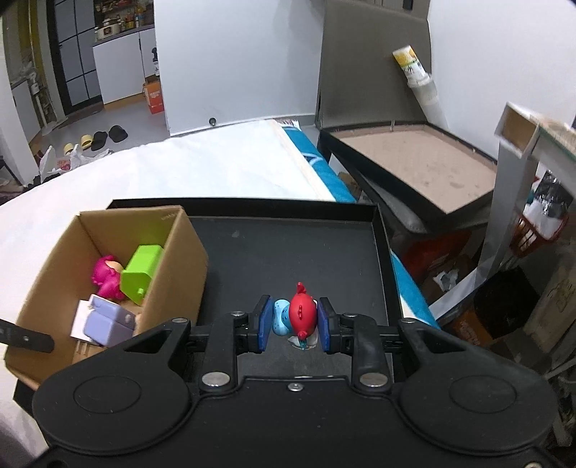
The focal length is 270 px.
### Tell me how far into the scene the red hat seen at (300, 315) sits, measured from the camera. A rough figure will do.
0.12 metres

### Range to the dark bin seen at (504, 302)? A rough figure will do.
0.50 metres

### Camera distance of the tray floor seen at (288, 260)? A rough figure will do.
0.33 metres

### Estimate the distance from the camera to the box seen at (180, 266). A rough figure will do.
0.22 metres

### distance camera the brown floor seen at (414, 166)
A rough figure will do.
0.54 metres

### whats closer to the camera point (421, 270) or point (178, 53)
Point (421, 270)

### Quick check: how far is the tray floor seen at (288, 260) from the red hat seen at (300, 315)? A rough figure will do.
0.21 metres

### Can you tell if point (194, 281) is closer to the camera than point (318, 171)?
Yes

